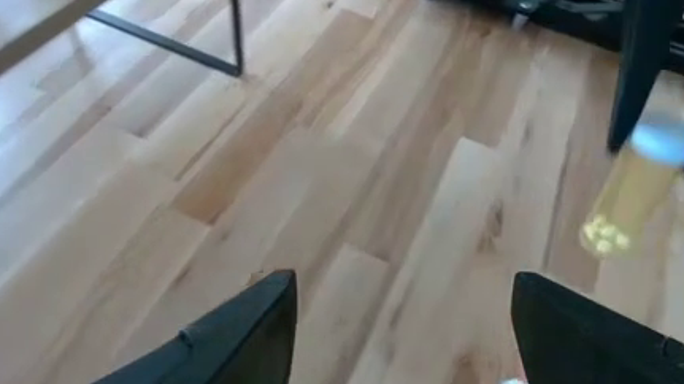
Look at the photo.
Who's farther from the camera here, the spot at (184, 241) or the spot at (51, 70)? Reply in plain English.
The spot at (51, 70) is the more distant one.
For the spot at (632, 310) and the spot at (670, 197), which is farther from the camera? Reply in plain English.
Probably the spot at (670, 197).
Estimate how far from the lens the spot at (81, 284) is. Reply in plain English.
Around 13.2 in.
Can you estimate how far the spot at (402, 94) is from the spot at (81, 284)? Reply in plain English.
11.7 in
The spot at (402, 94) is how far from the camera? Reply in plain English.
Around 18.4 in.
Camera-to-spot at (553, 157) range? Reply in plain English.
Roughly 17.0 in from the viewpoint.
